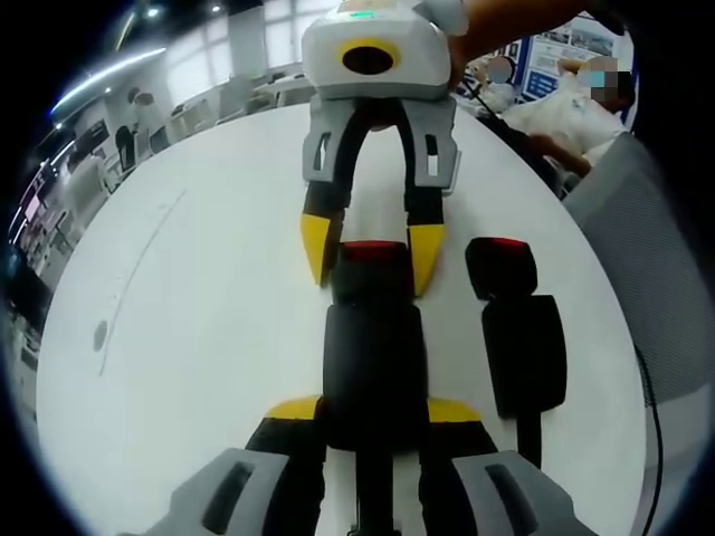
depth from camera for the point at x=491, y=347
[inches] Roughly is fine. approximately 5 in
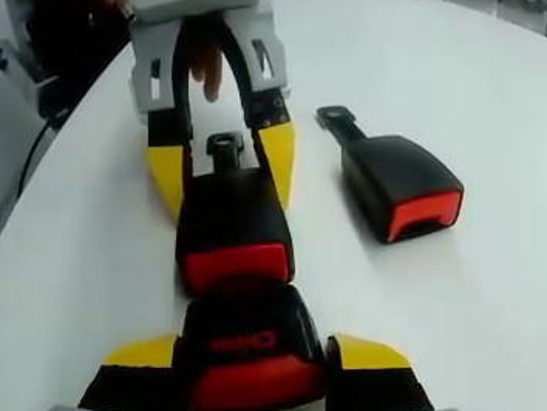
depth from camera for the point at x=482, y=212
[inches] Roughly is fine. approximately 8 in
